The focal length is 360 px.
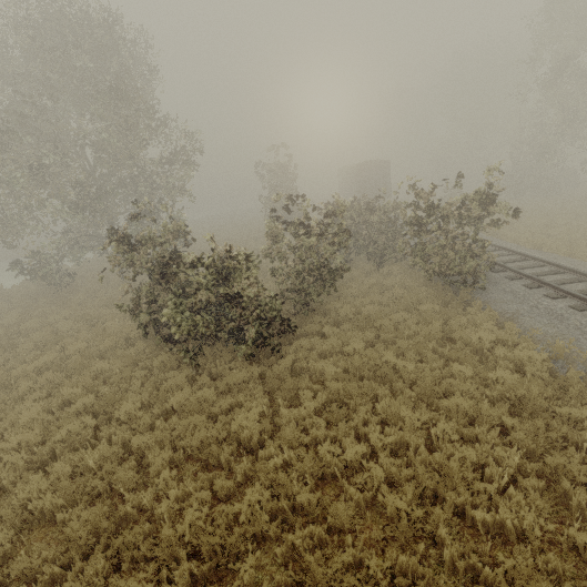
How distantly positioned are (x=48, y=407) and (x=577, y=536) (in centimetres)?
1111

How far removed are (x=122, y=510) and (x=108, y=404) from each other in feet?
11.3

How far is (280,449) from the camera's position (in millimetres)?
6725

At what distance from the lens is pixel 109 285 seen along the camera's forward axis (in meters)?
21.3

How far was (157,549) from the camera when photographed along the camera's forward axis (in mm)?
4765

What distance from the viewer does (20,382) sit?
10.4m

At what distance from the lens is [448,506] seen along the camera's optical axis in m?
4.90

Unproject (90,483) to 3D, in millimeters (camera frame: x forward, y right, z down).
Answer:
(6667, -3764, 3534)

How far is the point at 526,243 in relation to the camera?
55.3ft

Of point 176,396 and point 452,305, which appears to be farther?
point 452,305

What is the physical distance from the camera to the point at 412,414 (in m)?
6.83

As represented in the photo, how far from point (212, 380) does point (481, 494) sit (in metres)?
7.05

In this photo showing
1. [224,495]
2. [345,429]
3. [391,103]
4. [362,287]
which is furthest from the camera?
[391,103]

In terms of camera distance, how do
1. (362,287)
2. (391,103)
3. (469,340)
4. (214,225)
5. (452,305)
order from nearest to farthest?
(469,340) < (452,305) < (362,287) < (214,225) < (391,103)

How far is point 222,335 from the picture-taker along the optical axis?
11905mm

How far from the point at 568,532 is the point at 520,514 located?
71cm

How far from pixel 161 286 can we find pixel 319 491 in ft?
24.2

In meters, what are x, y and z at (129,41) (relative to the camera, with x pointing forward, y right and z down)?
(21.82, -9.73, -14.99)

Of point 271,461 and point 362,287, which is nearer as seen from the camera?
point 271,461

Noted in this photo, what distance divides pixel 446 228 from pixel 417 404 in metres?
6.80

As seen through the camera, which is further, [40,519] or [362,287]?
[362,287]
